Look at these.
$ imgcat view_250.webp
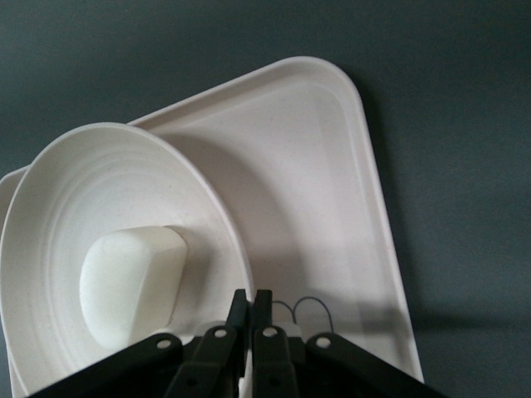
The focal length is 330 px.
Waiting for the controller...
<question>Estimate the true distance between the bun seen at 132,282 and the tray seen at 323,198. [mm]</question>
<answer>101</answer>
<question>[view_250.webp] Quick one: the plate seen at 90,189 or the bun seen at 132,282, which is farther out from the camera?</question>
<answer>plate</answer>
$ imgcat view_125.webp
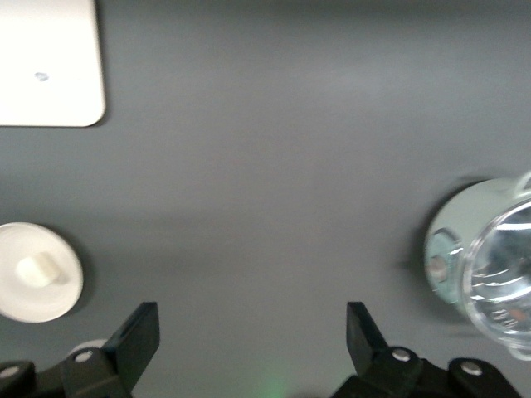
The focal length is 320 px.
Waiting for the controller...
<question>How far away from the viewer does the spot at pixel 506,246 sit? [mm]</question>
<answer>547</answer>
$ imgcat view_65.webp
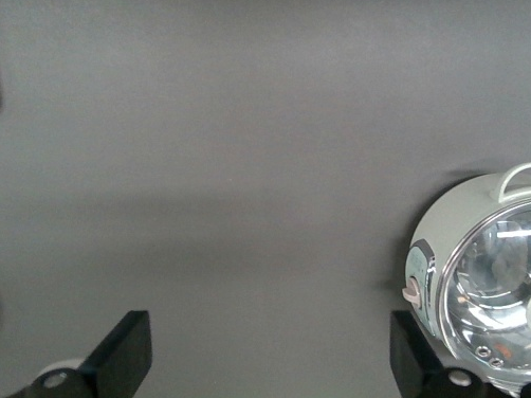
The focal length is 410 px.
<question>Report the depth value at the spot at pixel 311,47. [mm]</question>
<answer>520</answer>
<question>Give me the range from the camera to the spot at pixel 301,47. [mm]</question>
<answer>521</answer>
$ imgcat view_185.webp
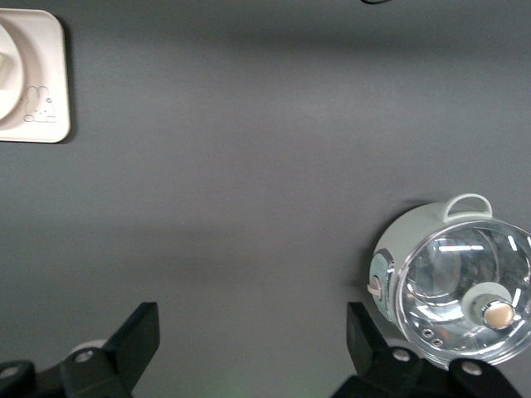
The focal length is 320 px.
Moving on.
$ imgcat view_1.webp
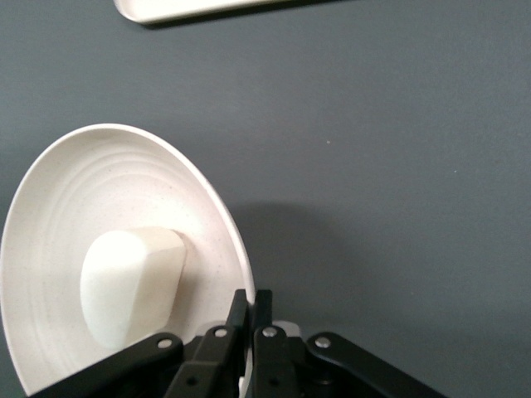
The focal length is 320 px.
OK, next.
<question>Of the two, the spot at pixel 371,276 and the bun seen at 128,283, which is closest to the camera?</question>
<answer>bun seen at 128,283</answer>
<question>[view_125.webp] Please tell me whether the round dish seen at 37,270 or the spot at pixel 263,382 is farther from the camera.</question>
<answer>spot at pixel 263,382</answer>
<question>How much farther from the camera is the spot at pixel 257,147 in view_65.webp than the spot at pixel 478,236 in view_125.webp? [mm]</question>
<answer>105</answer>
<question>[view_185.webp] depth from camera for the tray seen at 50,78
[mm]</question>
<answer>566</answer>
